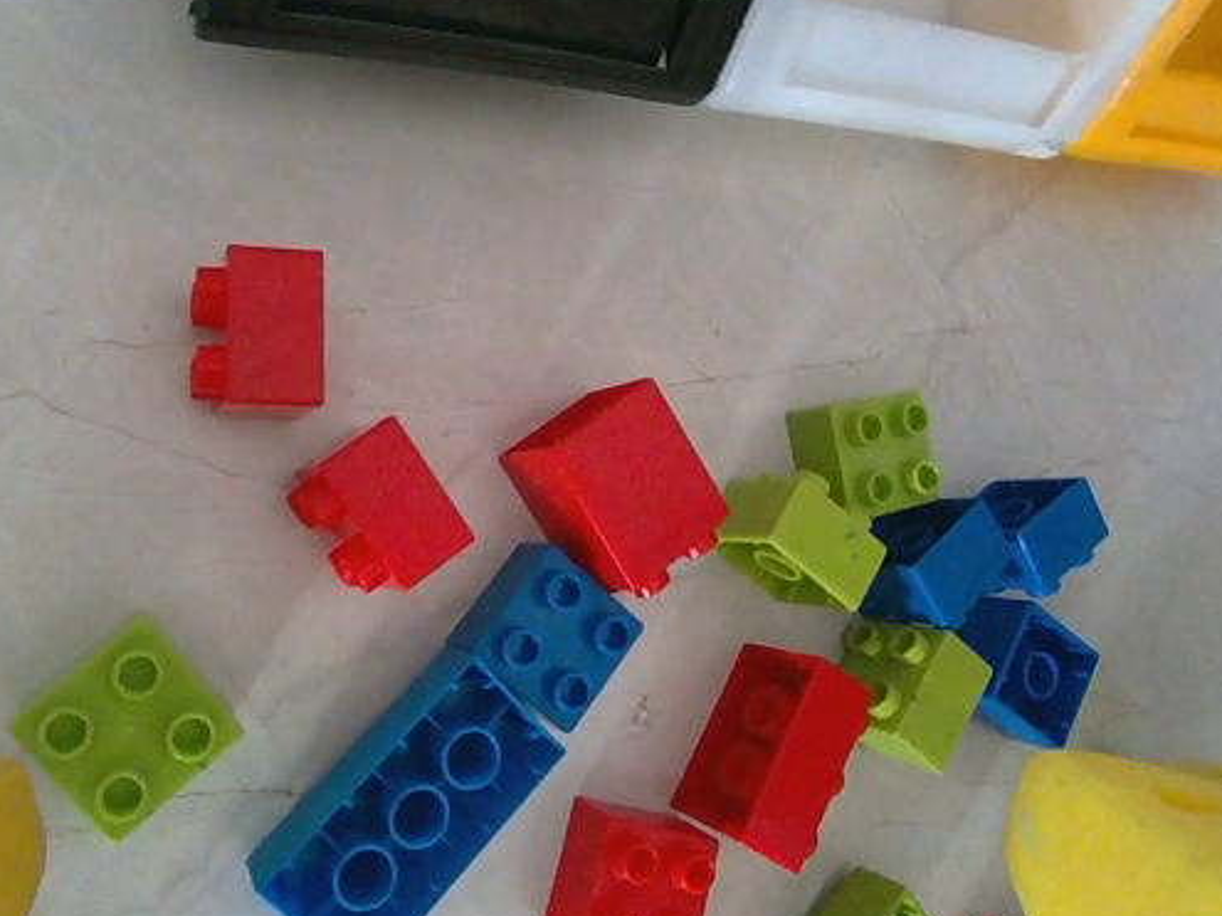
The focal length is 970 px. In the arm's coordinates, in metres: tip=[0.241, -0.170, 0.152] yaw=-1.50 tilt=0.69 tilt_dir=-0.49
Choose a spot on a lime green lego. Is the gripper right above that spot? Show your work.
Lime green lego: pixel (129, 727)
Spot straight below the gripper: (273, 666)
Offset right in the image ≈ -0.031 m
Offset up in the image ≈ -0.008 m
Image right, in the arm's axes = (cos(yaw), sin(yaw)) = (cos(-1.50), sin(-1.50)) = (0.071, -0.997)
Image up, in the arm's axes = (-sin(yaw), cos(yaw)) = (0.997, 0.071)
Move = offset right × image right + offset up × image up = -0.031 × (0.071, -0.997) + (-0.008) × (0.997, 0.071) = (-0.010, 0.030) m
Goal = tip + move = (0.241, -0.170) + (-0.010, 0.030) = (0.231, -0.140) m
Length of the move = √((-0.010)² + 0.030²) = 0.032 m
Lined up (within 0.02 m)? 0.032 ≥ 0.02, so no
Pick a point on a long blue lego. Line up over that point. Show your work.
Long blue lego: pixel (398, 818)
Spot straight below the gripper: (273, 666)
Offset right in the image ≈ 0.024 m
Offset up in the image ≈ -0.031 m
Image right, in the arm's axes = (cos(yaw), sin(yaw)) = (cos(-1.50), sin(-1.50)) = (0.071, -0.997)
Image up, in the arm's axes = (-sin(yaw), cos(yaw)) = (0.997, 0.071)
Move = offset right × image right + offset up × image up = 0.024 × (0.071, -0.997) + (-0.031) × (0.997, 0.071) = (-0.029, -0.026) m
Goal = tip + move = (0.241, -0.170) + (-0.029, -0.026) = (0.212, -0.196) m
Length of the move = √((-0.029)² + (-0.026)²) = 0.039 m
Lined up before moving (within 0.02 m)? 0.039 ≥ 0.02, so no
